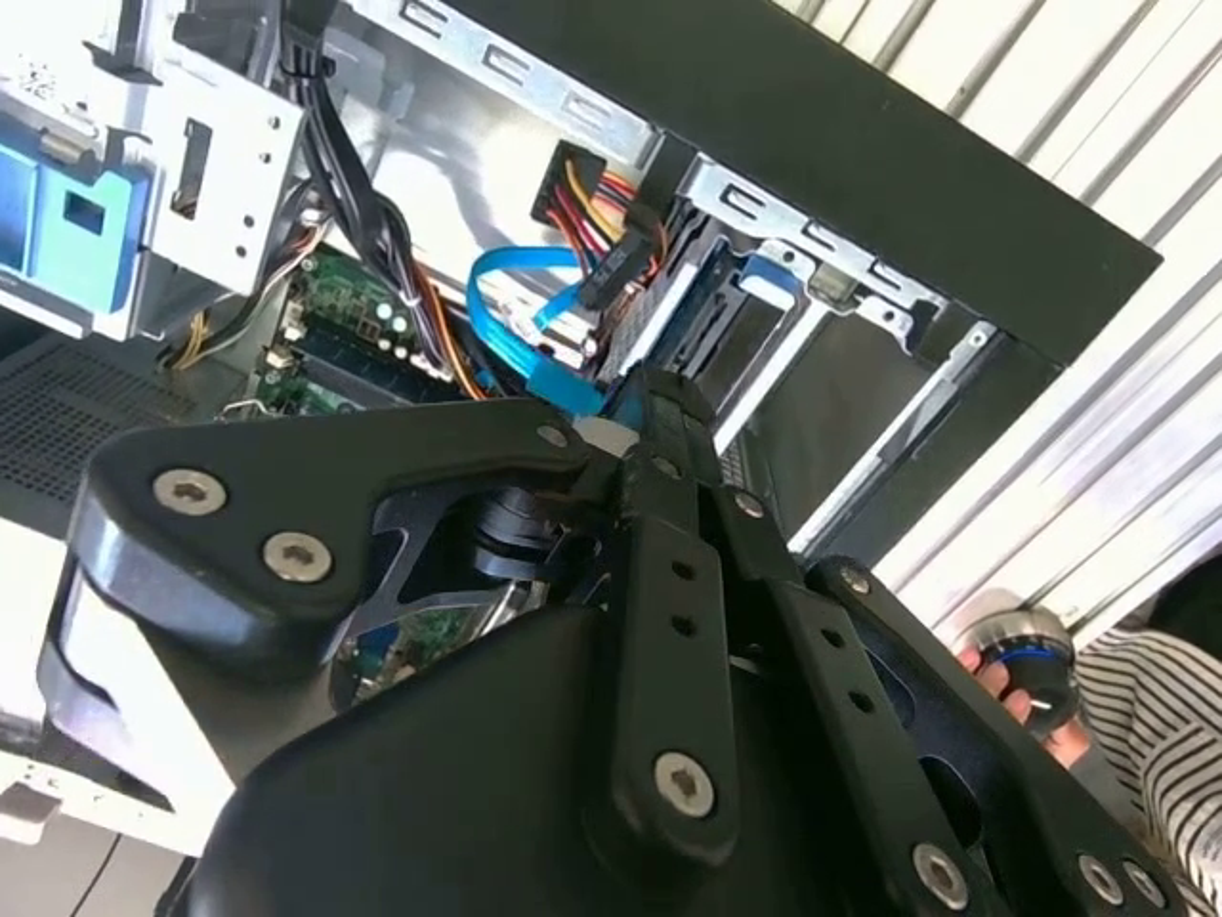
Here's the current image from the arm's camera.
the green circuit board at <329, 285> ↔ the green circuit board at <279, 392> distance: 2.8 in.
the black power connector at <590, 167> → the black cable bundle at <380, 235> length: 4.8 in.
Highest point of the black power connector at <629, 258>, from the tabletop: 0.8 in.
